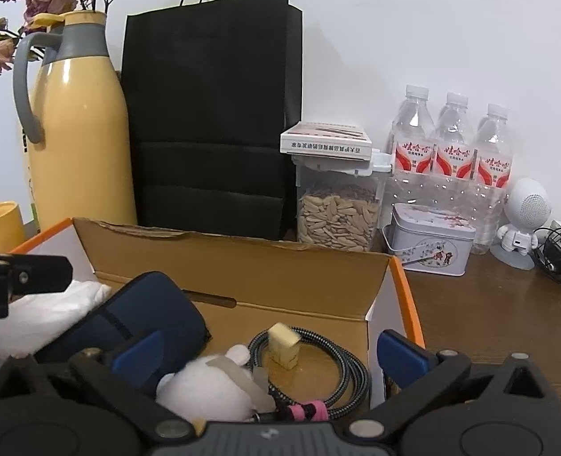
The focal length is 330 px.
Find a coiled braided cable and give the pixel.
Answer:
(328,364)

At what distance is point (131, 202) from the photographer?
0.400m

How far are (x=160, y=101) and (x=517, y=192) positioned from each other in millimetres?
524

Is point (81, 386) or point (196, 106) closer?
point (81, 386)

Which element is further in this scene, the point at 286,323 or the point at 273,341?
the point at 286,323

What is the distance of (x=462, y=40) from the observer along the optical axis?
1.245 feet

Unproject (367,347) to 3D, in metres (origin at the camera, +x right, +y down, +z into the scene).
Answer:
(0.072, 0.097, 0.253)

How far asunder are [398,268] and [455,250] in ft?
0.586

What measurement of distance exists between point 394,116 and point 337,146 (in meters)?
0.183

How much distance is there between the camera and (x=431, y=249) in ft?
1.202

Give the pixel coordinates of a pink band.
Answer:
(311, 413)

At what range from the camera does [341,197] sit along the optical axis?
0.382 meters

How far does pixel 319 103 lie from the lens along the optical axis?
0.471 metres

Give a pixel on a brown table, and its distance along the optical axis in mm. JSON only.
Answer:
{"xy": [493, 311], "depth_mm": 304}

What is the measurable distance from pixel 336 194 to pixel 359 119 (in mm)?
159

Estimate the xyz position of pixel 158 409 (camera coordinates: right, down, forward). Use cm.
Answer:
(-2.5, 3.7, 5.8)

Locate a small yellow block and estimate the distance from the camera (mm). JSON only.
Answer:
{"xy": [284, 344], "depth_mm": 214}

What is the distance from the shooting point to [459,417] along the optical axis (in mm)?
51

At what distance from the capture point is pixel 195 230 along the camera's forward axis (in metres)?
0.453

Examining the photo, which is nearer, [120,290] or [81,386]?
[81,386]

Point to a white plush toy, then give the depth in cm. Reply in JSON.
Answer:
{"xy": [208, 386], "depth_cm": 15.2}

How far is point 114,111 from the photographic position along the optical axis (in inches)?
13.14
